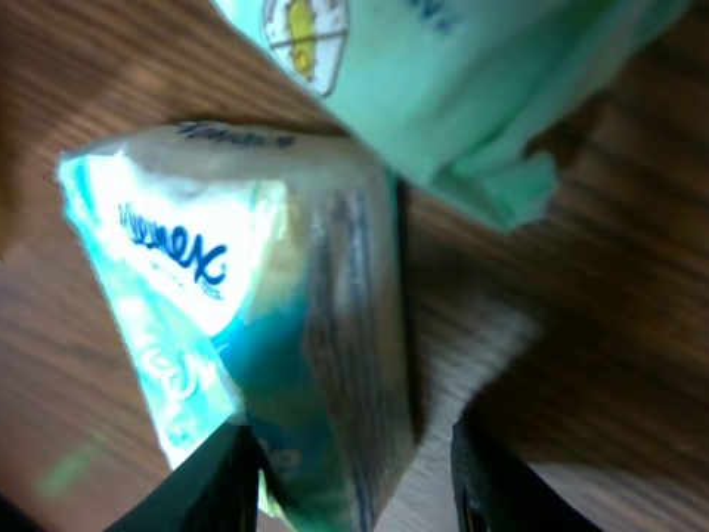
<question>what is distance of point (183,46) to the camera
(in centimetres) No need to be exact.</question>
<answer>about 8 centimetres</answer>
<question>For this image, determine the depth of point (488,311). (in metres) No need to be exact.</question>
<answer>about 0.08 metres</answer>
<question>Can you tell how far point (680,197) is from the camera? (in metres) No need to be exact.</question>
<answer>about 0.06 metres</answer>
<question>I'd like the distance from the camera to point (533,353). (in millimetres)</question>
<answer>about 79 millimetres</answer>
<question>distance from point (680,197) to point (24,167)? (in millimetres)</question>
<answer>about 143 millimetres</answer>
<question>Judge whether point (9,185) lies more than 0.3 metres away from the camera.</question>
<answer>no</answer>
